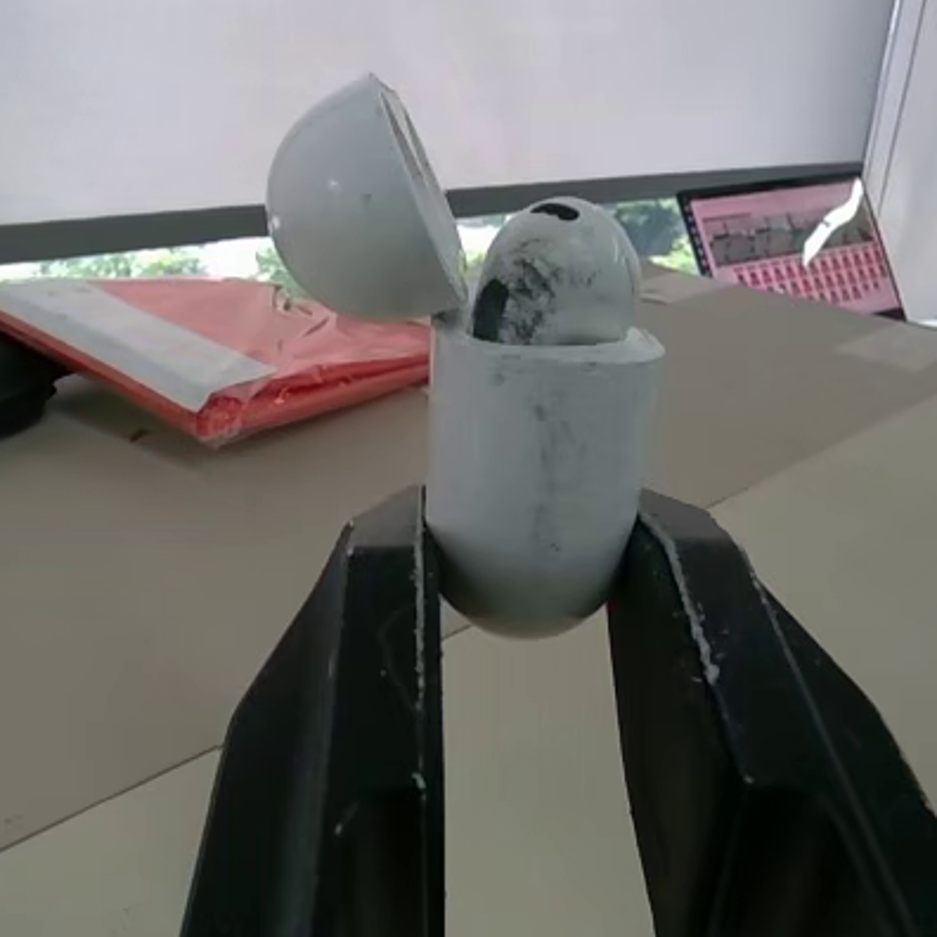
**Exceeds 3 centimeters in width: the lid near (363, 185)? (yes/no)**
no

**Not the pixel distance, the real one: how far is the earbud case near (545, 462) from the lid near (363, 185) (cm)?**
Somewhere around 2.8 centimeters.

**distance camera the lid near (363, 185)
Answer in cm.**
The camera is 7.8 centimeters from the lid near (363, 185).

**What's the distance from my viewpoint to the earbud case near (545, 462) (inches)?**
3.1 inches or so.

